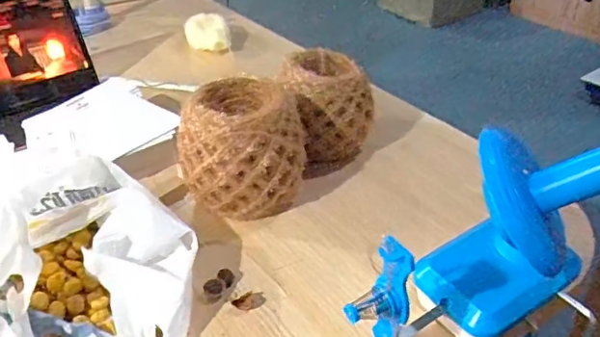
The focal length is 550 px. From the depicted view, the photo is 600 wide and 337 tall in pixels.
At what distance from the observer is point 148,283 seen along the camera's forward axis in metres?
0.55

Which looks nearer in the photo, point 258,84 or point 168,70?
point 258,84

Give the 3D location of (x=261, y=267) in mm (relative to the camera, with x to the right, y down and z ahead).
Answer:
(-42, 110, 613)

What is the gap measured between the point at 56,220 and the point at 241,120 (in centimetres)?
22.5

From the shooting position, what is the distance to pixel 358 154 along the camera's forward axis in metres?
0.79

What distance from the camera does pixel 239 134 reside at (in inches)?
23.82

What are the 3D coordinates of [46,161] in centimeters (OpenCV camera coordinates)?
(-33.6, -1.0, 73.2)

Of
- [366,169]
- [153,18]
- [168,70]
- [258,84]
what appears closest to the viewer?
[258,84]

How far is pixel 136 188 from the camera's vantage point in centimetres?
62.2

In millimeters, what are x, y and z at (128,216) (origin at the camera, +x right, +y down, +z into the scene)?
(-186, 52, 599)

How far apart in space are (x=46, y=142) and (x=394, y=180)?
1.582ft

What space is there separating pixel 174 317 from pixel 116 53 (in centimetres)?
74.3

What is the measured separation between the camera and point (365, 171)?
76.7cm

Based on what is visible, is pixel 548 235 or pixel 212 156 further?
pixel 212 156

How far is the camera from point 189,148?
63.6 centimetres

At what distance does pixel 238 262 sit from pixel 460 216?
0.877 ft

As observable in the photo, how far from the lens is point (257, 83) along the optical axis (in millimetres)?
696

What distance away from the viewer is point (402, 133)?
0.82m

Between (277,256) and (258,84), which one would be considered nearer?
(277,256)

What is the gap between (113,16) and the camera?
1.30 meters

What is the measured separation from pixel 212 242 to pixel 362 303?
29.1 centimetres

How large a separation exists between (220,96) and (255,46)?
17.17 inches

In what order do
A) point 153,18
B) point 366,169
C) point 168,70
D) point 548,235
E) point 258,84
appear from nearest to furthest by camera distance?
point 548,235
point 258,84
point 366,169
point 168,70
point 153,18
